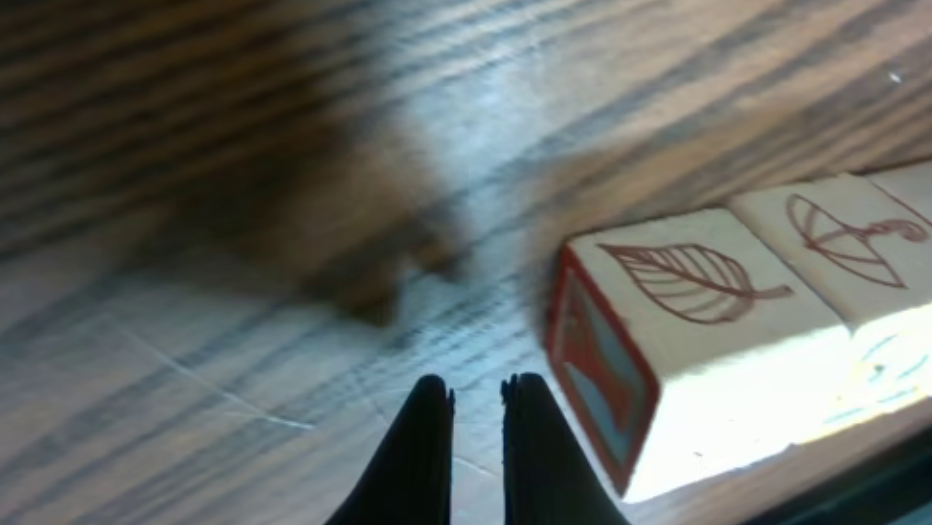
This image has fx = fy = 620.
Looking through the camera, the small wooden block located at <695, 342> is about 8.3cm away.
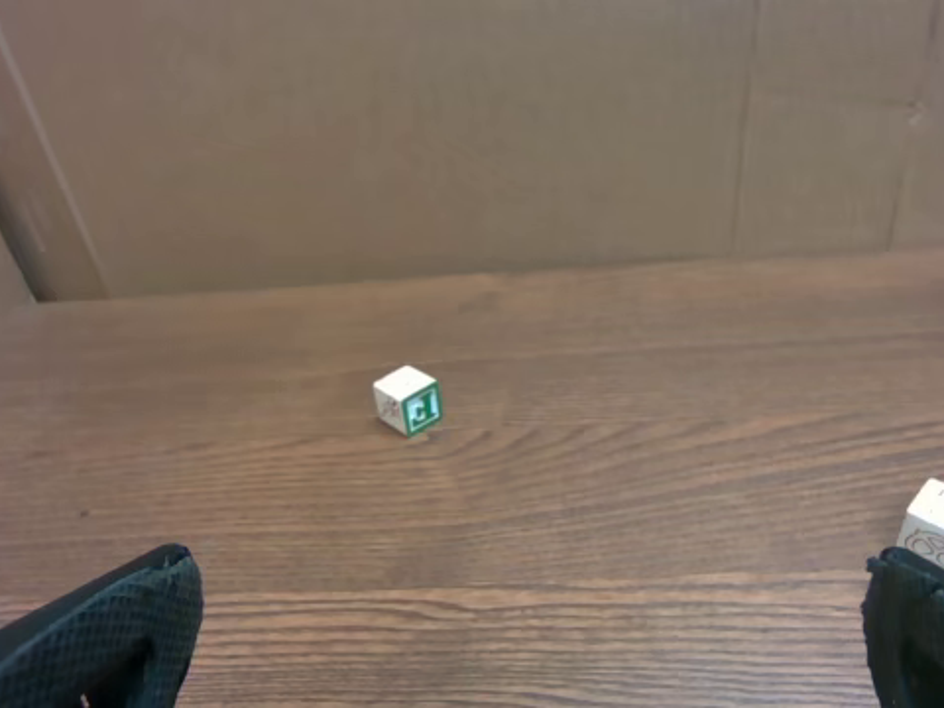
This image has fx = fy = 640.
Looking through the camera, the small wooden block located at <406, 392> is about 39.0cm away.
